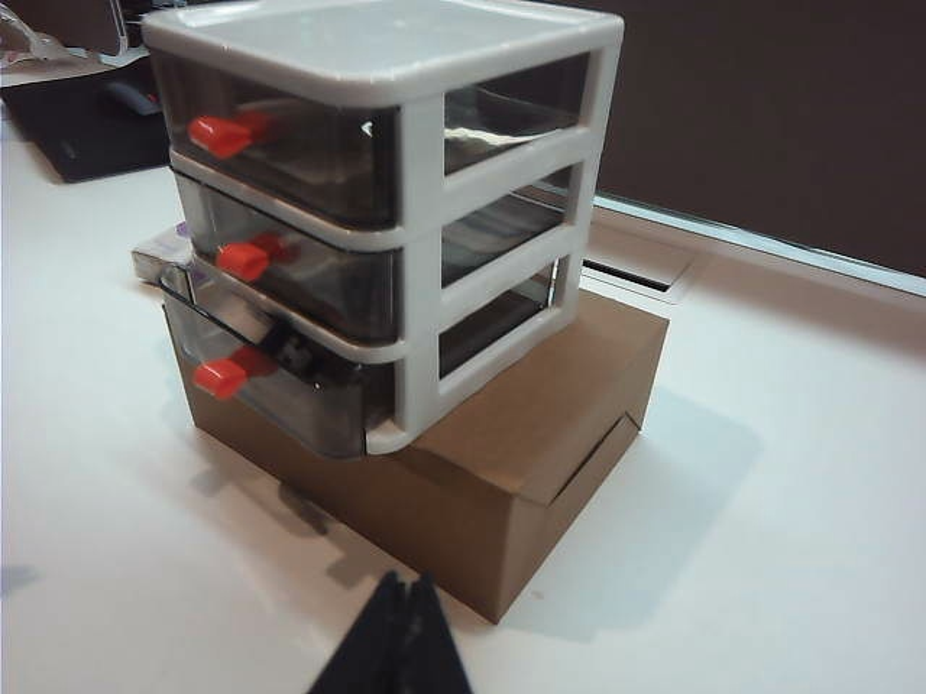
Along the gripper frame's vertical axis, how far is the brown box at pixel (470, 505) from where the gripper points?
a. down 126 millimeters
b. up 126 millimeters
a
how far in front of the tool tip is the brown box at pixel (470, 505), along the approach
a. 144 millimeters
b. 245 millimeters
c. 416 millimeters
a
